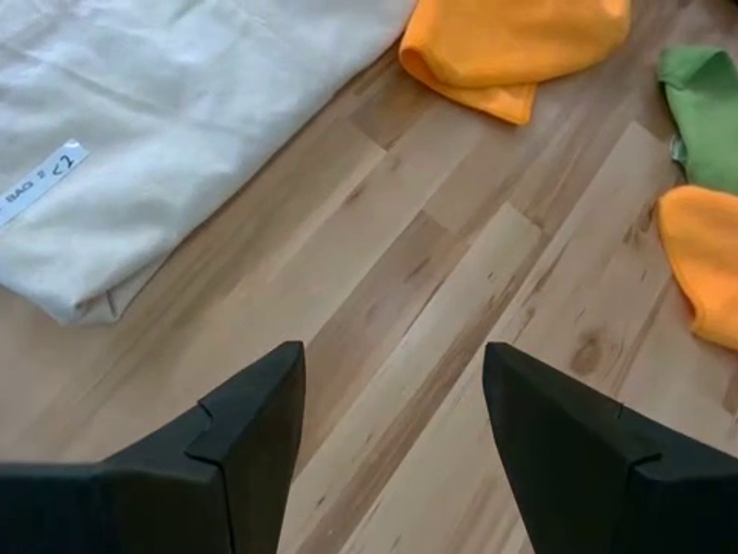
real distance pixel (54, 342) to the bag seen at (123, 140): 0.12 metres
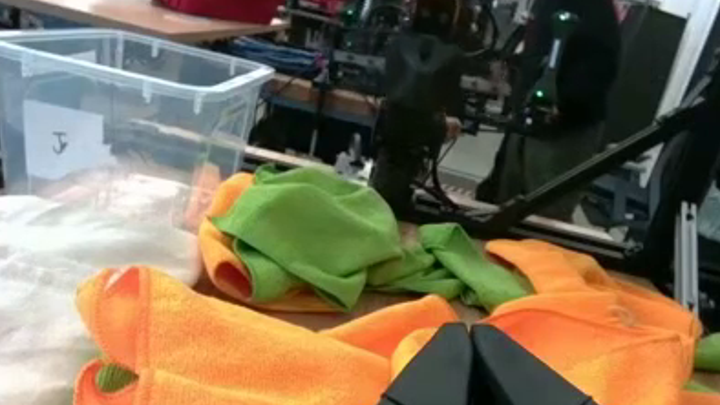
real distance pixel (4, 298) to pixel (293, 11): 2.10 metres
